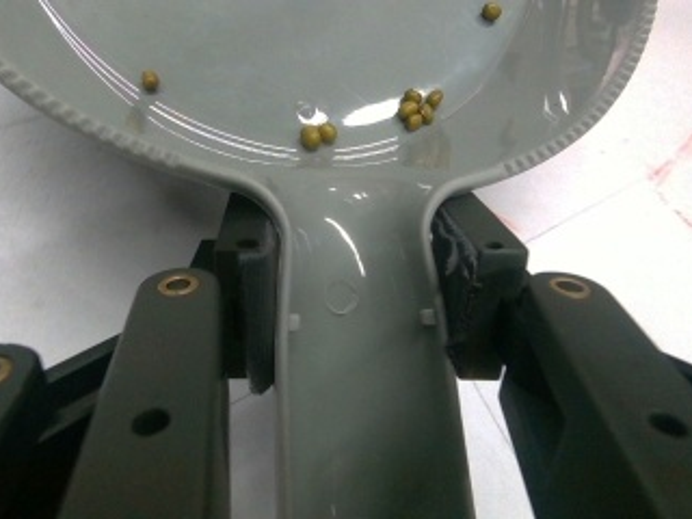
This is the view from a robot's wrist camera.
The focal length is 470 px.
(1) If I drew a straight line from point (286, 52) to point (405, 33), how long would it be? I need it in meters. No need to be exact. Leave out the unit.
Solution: 0.03
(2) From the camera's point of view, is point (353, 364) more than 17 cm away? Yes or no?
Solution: No
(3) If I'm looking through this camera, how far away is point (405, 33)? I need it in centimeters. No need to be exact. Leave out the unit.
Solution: 12
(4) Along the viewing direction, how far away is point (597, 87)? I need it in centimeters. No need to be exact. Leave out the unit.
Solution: 10
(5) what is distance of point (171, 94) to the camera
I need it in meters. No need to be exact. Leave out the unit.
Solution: 0.10
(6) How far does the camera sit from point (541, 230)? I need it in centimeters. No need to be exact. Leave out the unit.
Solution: 16
